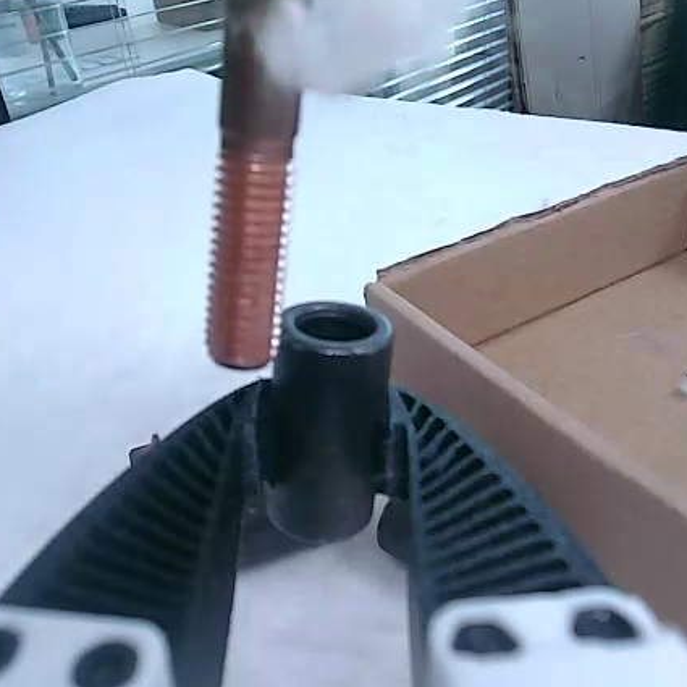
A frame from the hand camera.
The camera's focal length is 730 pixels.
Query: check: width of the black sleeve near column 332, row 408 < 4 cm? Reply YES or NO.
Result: YES
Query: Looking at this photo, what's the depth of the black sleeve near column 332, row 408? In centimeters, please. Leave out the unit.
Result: 11.4
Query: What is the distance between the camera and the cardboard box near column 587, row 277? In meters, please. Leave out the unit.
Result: 0.270
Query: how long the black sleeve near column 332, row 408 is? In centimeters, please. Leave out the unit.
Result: 4.1
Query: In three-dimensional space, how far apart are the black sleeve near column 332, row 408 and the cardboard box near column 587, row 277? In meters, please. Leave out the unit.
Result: 0.181
